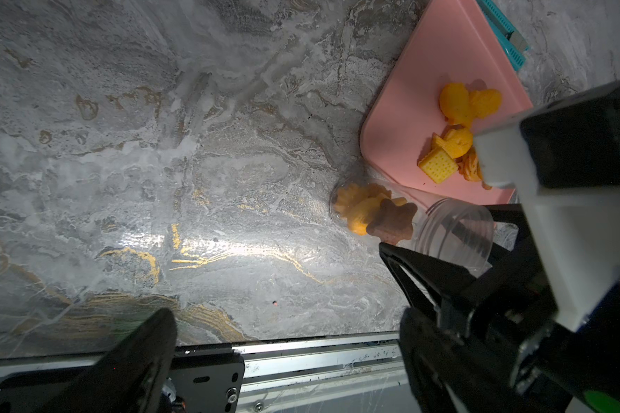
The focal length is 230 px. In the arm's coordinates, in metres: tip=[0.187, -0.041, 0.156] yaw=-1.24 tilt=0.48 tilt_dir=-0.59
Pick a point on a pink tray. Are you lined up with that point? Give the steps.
Pink tray: at (453, 51)
Going straight down, the gripper lands at: (231, 219)
Offset right in the image ≈ 0.277 m
Offset up in the image ≈ 0.173 m
Image right, in the arm's axes = (cos(yaw), sin(yaw)) = (cos(-1.24), sin(-1.24)) = (0.325, -0.946)
Image up, in the arm's axes = (-sin(yaw), cos(yaw)) = (0.946, 0.325)
Move = offset right * image right + offset up * image up = 0.277 * (0.325, -0.946) + 0.173 * (0.946, 0.325) = (0.254, -0.206) m
New position = tip + move = (0.187, -0.041) + (0.254, -0.206) = (0.441, -0.247) m
Length of the move = sqrt(0.254^2 + (-0.206)^2) = 0.327 m
Lined up (within 0.02 m)? 0.327 >= 0.02, so no
